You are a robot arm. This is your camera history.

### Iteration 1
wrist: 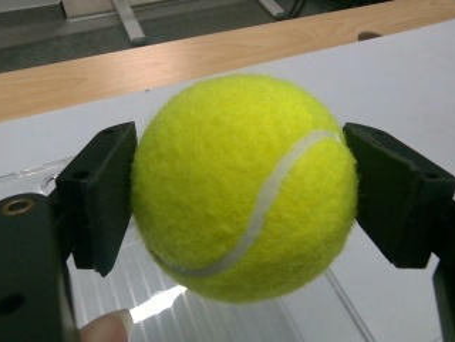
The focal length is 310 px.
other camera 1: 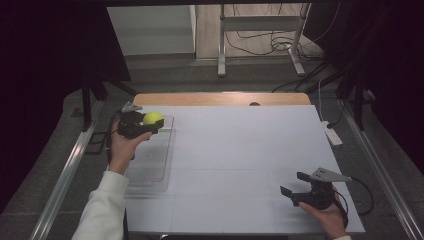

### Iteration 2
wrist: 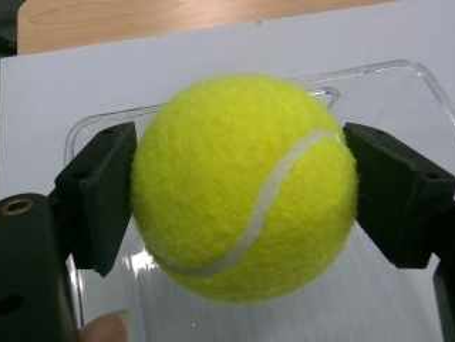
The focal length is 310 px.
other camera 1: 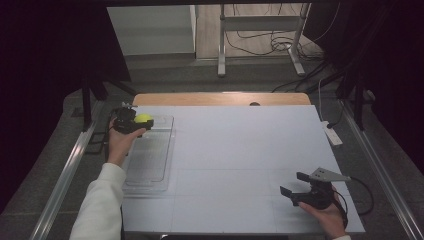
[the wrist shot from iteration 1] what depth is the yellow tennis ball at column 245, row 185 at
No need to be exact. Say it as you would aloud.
three inches
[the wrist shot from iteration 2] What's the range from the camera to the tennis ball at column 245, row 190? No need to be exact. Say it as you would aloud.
three inches
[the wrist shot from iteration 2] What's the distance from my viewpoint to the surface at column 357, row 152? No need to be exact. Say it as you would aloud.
four inches
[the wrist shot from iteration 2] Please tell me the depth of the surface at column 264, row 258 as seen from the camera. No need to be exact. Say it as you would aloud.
three inches
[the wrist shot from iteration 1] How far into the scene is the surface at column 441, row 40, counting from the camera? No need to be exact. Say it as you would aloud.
eighteen inches
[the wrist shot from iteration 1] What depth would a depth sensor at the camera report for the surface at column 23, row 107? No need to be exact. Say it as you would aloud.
thirteen inches
